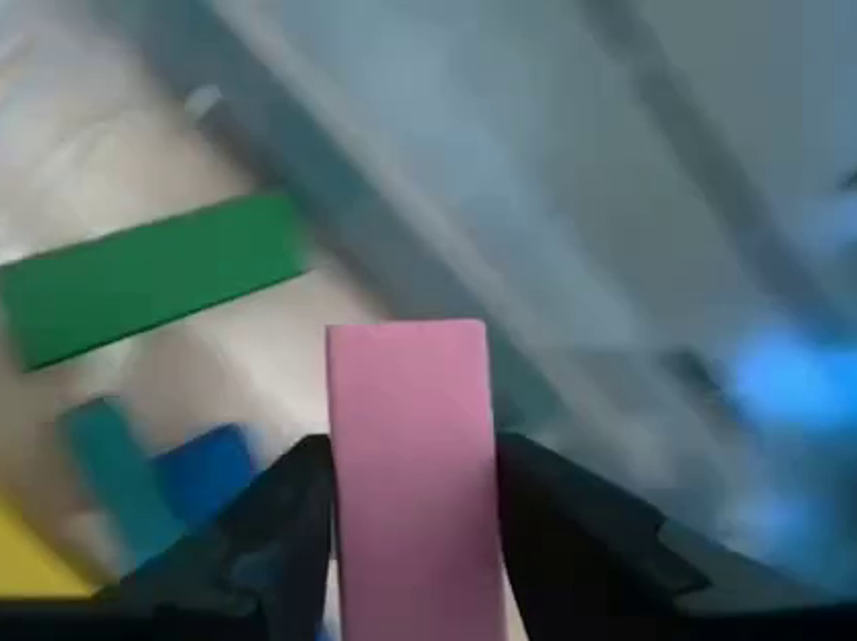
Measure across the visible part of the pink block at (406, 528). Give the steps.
Physical span ≈ 2.3 cm
Opposite edges: (337, 533), (496, 523)
Apparent span = √((496 - 337)² + (533 - 523)²) = 159 px
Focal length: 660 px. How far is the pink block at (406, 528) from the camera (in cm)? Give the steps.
Distance from the camera = focal length · physical span / apparent span = 660 · 2.3 / 159 = 9.5 cm
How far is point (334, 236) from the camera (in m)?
0.199
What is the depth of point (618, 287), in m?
0.259
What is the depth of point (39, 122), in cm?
16.3
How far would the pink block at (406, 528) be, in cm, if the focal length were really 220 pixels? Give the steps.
Distance from the camera = focal length · physical span / apparent span = 220 · 2.3 / 159 = 3.2 cm
